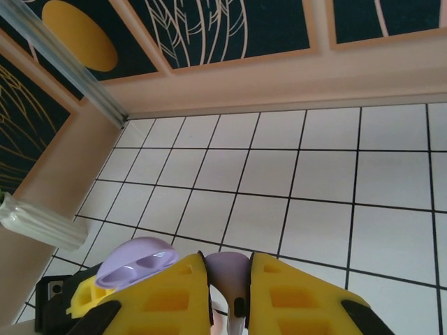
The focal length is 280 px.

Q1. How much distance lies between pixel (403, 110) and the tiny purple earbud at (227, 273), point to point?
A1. That's roughly 20.3 inches.

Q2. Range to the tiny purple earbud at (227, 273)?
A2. Somewhere near 3.3 inches.

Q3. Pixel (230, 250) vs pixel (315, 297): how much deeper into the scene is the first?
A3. It's 15.5 inches deeper.

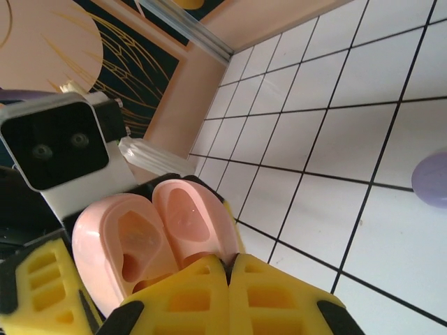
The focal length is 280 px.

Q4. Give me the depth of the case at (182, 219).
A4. I'd estimate 3.8 inches.

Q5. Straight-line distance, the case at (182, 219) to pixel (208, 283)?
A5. Somewhere around 1.2 inches.

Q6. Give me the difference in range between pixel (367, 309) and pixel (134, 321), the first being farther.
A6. About 7.8 inches.

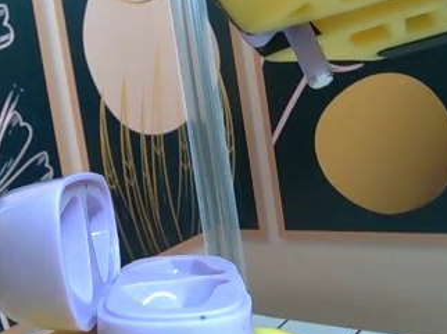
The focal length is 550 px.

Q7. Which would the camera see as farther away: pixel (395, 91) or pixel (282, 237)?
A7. I think pixel (282, 237).

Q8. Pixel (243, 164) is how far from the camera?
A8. 32.8 inches.

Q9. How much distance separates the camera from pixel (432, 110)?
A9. The depth is 26.6 inches.

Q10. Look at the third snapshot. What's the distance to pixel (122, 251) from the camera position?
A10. 27.5 inches.

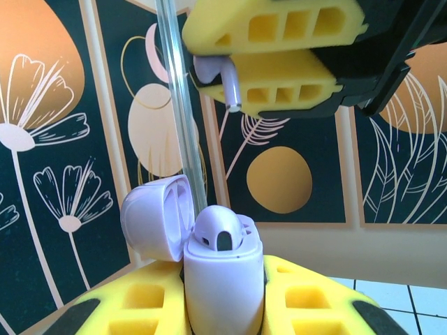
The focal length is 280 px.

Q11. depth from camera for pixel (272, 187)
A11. Pixel (272, 187) sits about 29.2 inches away.

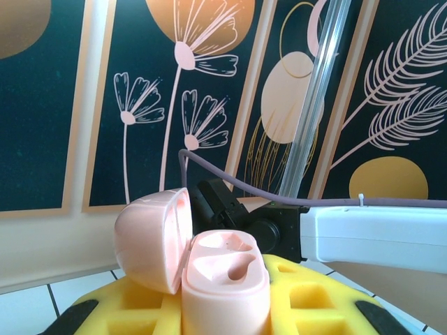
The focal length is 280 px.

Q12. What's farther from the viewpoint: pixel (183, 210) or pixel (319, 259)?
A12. It would be pixel (319, 259).

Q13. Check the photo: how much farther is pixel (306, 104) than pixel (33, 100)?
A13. 16.8 inches more distance.

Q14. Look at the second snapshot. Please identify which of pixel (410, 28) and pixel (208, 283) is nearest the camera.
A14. It looks like pixel (208, 283) is nearer.

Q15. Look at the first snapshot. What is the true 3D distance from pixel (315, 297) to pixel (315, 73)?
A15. Roughly 20.8 inches.

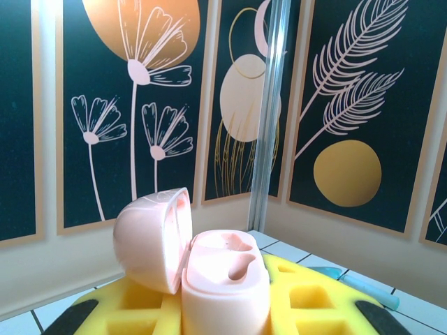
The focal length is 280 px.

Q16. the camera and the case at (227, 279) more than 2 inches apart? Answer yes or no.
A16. yes

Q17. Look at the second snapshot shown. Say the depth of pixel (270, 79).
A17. 21.7 inches from the camera.

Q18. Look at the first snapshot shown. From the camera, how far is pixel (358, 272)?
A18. It's about 14.6 inches away.

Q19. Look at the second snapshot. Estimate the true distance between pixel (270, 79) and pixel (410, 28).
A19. The distance is about 10.1 inches.

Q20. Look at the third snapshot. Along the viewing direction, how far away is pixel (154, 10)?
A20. 30.6 inches or so.

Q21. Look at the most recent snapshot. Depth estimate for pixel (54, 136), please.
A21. Looks like 18.1 inches.

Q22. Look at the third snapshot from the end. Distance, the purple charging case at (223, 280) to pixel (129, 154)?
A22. That's roughly 24.6 inches.

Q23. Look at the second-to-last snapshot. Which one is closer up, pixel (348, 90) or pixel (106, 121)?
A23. Closer: pixel (106, 121)

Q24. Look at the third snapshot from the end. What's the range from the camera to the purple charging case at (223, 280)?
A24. I'd estimate 2.4 inches.

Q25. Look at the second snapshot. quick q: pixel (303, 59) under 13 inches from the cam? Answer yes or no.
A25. no

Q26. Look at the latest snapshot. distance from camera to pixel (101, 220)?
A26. It's 21.4 inches away.

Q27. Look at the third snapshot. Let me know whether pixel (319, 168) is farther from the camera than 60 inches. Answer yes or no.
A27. no

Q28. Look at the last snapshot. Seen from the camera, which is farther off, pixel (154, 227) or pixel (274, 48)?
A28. The farther one is pixel (274, 48).

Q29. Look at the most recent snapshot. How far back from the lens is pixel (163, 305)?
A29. Somewhere near 2.5 inches.

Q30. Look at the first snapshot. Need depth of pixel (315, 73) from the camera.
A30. Approximately 20.6 inches.

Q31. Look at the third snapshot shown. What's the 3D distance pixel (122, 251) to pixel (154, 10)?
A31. My estimate is 13.6 inches.

